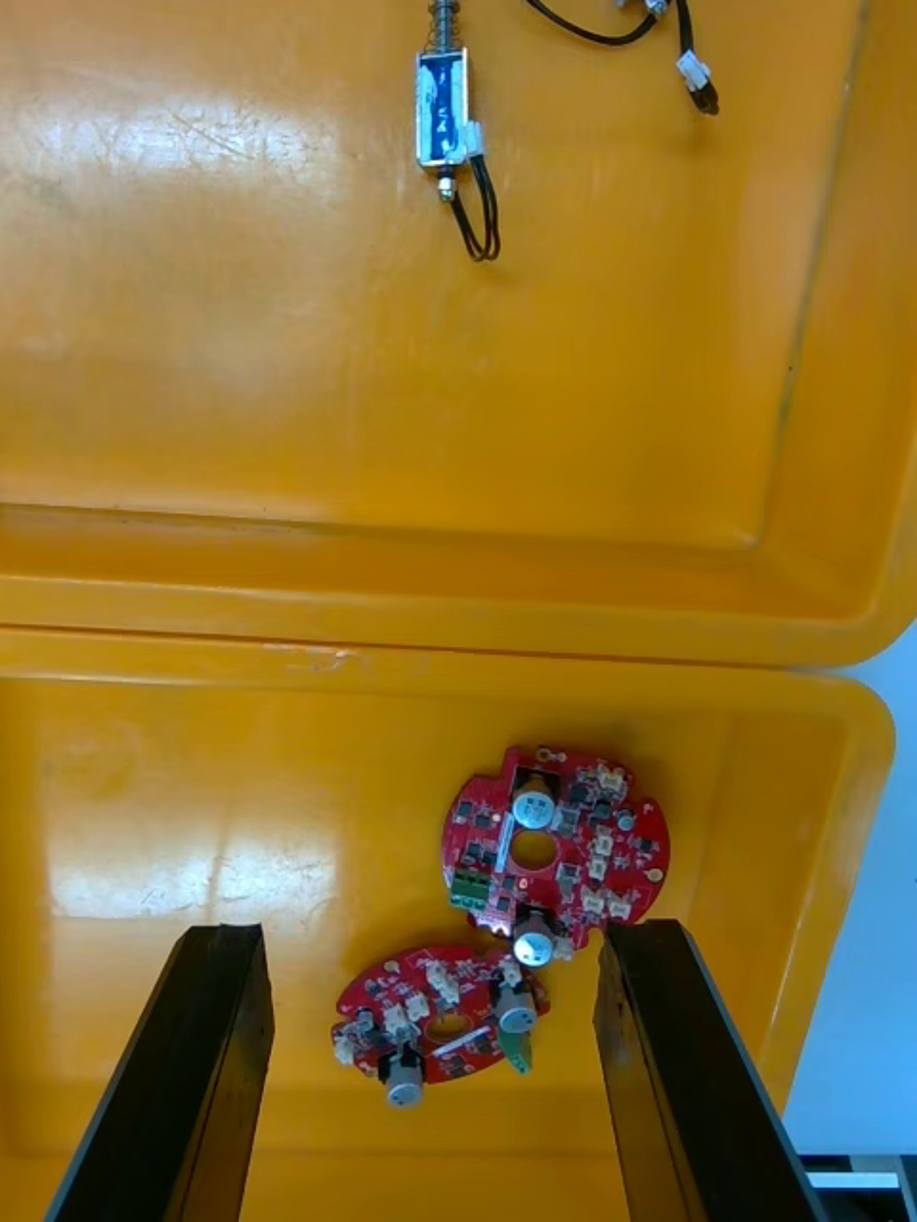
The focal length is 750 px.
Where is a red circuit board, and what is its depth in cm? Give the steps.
Location: (610, 850)
Edge pixels: (451, 808), (660, 888)
Size in the image = √((660 - 451)² + (888 - 808)²) = 224 px
Actual size ≈ 9.1 cm
Distance = focal length × actual size / size in the image = 750 × 9.1 / 224 = 30.5 cm
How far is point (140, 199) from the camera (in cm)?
23.5
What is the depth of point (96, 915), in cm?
31.3
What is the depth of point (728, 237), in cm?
24.7
